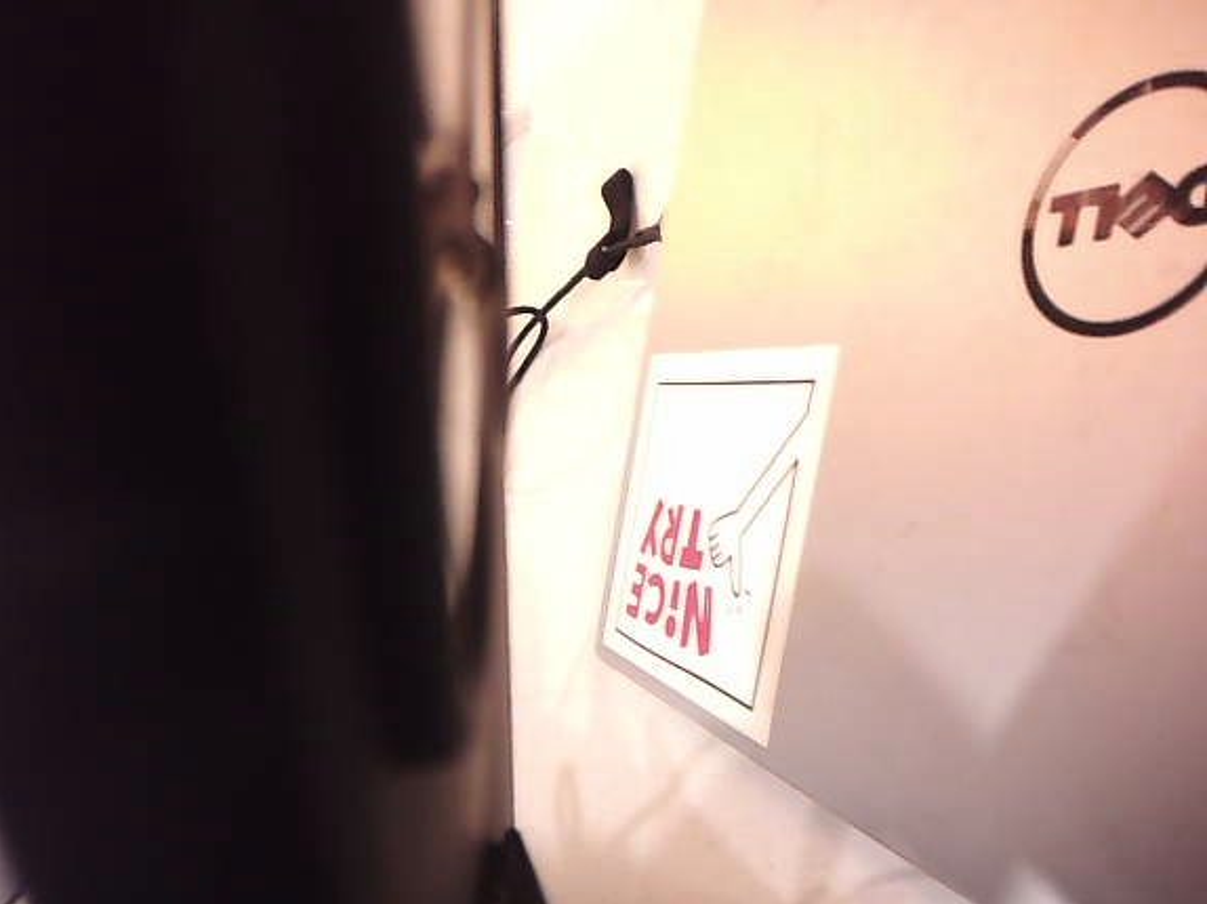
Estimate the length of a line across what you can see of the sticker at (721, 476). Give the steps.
Physical span: about 9.0 cm
Edges: (682, 694), (744, 351)
Span in the image = sqrt((744 - 682)^2 + (694 - 351)^2) = 349 px
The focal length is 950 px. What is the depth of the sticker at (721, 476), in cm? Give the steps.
Depth = focal length * physical span / span in the image = 950 * 9.0 / 349 = 24.5 cm
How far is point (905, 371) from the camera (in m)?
0.188
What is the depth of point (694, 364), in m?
0.267
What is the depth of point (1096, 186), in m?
0.154
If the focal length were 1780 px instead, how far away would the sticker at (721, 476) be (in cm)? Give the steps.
Depth = focal length * physical span / span in the image = 1780 * 9.0 / 349 = 45.9 cm
